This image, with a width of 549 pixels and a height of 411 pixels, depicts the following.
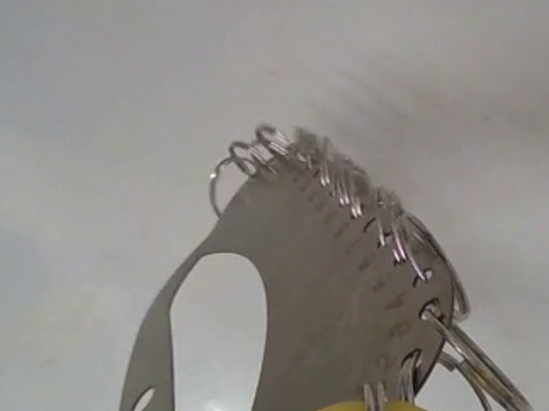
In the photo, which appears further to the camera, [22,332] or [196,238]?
[22,332]

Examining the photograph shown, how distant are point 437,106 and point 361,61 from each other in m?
0.040

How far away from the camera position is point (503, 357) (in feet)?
0.741

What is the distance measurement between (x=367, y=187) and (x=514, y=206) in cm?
5.5

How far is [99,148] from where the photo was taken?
0.341m

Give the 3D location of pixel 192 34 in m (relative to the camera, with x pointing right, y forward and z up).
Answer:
(-0.038, 0.325, 0.081)

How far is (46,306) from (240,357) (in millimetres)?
112

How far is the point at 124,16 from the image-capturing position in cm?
35.0

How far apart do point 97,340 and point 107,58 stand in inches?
5.49

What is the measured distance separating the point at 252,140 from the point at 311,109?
0.030 meters

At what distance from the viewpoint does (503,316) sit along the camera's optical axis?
0.749 feet

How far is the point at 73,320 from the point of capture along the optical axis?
0.328 m

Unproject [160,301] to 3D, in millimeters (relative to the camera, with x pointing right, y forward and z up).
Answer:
(-49, 304, -42)

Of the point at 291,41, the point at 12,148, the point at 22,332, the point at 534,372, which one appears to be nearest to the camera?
the point at 534,372

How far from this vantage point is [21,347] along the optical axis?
34.1cm

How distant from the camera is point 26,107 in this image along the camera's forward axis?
373 mm

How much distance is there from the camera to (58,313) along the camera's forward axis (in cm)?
33.3

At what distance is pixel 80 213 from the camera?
338 mm

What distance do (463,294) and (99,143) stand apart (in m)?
0.196

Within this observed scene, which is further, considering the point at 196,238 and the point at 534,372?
the point at 196,238

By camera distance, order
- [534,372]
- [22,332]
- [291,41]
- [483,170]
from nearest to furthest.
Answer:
[534,372] → [483,170] → [291,41] → [22,332]

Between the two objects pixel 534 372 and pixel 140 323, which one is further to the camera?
pixel 140 323

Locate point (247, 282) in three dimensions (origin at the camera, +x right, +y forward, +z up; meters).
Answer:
(-0.011, 0.284, -0.032)
